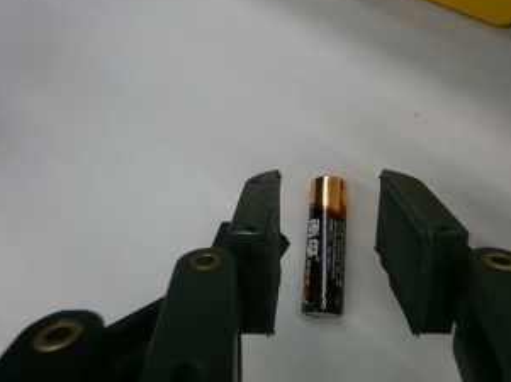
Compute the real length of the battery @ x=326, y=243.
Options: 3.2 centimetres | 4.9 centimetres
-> 4.9 centimetres
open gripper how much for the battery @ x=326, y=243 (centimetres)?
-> 1.4 centimetres
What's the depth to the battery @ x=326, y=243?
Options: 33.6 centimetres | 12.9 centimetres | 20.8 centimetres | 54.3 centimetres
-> 12.9 centimetres
